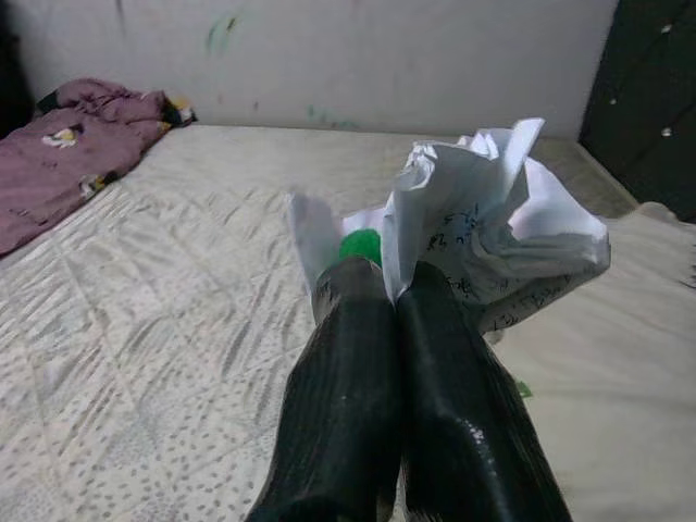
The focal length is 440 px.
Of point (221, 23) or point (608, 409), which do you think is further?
point (221, 23)

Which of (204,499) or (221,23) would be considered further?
(221,23)

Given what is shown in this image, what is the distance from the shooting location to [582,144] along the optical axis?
1.281 meters

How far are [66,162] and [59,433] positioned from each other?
0.832 metres

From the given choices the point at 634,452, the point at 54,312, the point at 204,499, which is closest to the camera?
the point at 634,452

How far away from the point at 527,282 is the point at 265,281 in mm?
687

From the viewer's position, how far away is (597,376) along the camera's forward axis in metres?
0.415

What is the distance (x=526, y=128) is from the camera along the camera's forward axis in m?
0.097

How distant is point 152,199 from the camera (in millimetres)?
1017

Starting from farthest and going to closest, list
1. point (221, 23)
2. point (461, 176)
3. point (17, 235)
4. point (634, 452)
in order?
point (221, 23)
point (17, 235)
point (634, 452)
point (461, 176)

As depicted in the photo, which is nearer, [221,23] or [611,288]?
[611,288]

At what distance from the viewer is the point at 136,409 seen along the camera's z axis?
551 millimetres

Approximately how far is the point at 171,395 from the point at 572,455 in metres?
0.460

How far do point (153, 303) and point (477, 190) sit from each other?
712 millimetres

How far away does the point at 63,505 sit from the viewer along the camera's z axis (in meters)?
0.458

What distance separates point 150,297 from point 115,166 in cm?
54.5

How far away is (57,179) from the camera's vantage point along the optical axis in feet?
3.416

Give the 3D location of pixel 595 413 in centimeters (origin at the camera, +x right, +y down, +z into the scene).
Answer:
(21.8, 13.6, 38.9)

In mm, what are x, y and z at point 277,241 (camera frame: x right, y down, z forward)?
(-137, -33, 869)

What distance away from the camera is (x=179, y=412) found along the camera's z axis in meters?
0.546

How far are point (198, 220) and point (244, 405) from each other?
0.500m

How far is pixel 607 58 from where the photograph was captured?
116.3cm

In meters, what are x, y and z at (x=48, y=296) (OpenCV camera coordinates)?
(-0.499, 0.062, 0.736)
